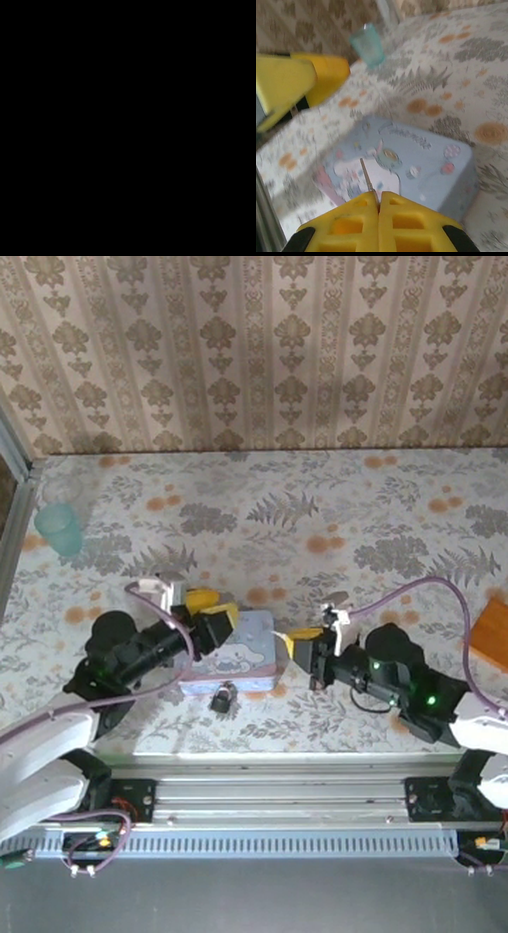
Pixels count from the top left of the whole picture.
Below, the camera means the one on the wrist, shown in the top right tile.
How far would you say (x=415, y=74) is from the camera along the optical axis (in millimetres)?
474

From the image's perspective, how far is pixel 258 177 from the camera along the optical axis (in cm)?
47.8

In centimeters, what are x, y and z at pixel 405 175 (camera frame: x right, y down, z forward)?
(2.5, 5.1, 21.3)

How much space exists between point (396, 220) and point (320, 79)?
0.387 feet

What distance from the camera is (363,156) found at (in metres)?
0.261

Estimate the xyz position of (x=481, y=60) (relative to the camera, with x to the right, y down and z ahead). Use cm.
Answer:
(19.4, -12.9, 40.5)

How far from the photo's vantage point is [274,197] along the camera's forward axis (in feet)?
1.319

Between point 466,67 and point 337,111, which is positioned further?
point 337,111

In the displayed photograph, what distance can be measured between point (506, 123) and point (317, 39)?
61.0 centimetres

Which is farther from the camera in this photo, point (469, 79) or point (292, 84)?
point (469, 79)

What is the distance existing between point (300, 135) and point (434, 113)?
13.60 inches

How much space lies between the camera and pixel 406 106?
410 mm

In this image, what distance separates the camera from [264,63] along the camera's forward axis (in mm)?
119

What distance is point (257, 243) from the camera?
0.336 m

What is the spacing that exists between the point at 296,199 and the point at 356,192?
0.202 meters

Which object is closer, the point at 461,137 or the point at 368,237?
the point at 368,237

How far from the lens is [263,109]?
0.407ft
